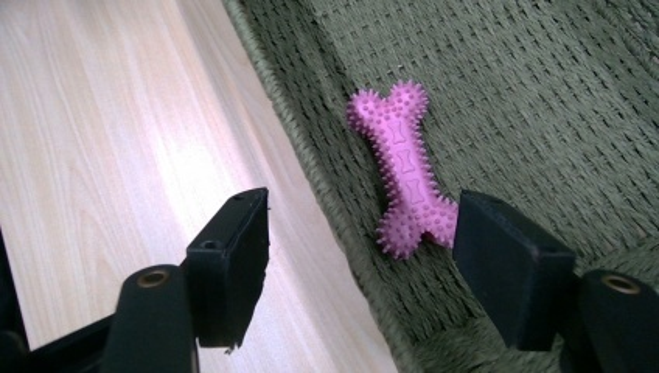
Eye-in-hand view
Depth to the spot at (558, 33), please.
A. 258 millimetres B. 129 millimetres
A
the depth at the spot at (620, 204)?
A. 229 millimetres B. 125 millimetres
A
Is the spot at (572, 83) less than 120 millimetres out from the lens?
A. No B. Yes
A
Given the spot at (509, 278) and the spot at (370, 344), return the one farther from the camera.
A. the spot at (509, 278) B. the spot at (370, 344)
B
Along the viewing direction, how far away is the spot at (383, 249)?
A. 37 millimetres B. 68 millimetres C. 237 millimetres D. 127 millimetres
C
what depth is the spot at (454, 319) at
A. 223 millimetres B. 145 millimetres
A
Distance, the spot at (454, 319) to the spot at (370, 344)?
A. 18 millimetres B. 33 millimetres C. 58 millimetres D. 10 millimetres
C
